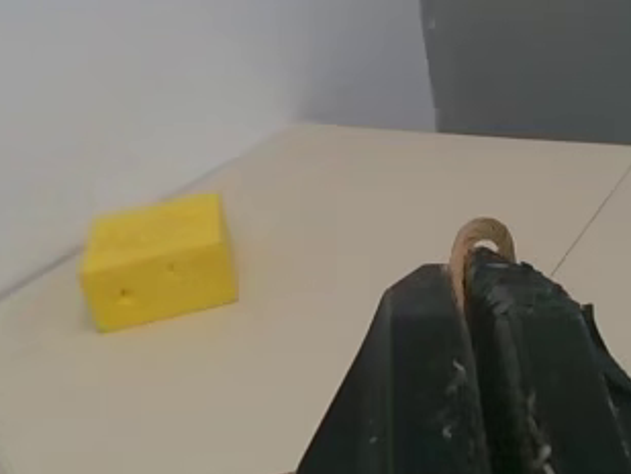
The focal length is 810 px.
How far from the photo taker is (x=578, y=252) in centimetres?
52.2

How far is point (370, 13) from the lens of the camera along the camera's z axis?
3.013 feet

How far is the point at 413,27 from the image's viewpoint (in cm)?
98.9

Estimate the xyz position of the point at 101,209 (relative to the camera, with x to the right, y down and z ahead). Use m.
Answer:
(-0.176, -0.023, 0.693)

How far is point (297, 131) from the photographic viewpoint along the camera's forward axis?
2.758ft

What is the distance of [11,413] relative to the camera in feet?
1.63

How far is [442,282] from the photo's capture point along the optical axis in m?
0.08

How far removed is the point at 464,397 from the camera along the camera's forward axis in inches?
2.56

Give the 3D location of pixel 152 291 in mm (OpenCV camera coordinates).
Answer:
(-107, 36, 549)

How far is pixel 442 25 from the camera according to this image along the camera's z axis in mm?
996

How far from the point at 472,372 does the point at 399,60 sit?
943 mm

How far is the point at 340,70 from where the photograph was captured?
35.28 inches

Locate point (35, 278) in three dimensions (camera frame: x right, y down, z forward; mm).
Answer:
(-215, 32, 651)
